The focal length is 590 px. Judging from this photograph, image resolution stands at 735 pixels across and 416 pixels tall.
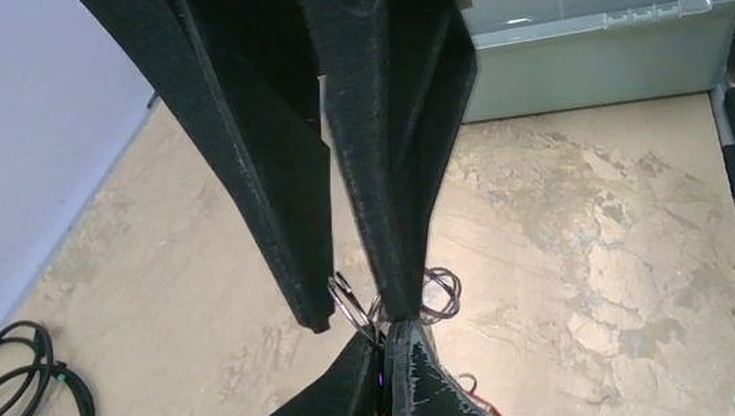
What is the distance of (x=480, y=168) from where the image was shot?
1.889 feet

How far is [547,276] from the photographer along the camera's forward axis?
0.465 m

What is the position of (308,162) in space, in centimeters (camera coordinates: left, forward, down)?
(1.5, 15.9, -1.2)

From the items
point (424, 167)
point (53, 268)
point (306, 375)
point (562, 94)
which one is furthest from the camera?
point (53, 268)

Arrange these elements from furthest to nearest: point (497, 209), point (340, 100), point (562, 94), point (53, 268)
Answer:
point (53, 268)
point (562, 94)
point (497, 209)
point (340, 100)

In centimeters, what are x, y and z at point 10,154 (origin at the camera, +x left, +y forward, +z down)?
(40.4, 70.7, -6.0)

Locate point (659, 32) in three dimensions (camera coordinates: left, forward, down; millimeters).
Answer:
(-253, 492, -153)

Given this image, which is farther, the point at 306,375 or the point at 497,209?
the point at 497,209

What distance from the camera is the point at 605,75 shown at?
54.3 centimetres

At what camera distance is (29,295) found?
665 mm

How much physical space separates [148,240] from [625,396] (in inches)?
20.12

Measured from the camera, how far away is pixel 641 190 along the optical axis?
492mm

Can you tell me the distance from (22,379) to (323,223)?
0.543 metres

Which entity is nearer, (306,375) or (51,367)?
(306,375)

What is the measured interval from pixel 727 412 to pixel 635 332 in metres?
0.079

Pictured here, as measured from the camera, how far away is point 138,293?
0.610m

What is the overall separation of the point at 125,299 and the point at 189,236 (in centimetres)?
8.9

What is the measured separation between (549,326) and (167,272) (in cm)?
38.9

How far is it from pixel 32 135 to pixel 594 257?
0.651 meters

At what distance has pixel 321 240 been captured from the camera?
0.160 meters

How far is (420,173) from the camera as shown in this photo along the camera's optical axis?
0.150 meters

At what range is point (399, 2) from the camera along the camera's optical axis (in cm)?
14.2

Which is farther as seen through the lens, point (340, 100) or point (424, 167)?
point (424, 167)
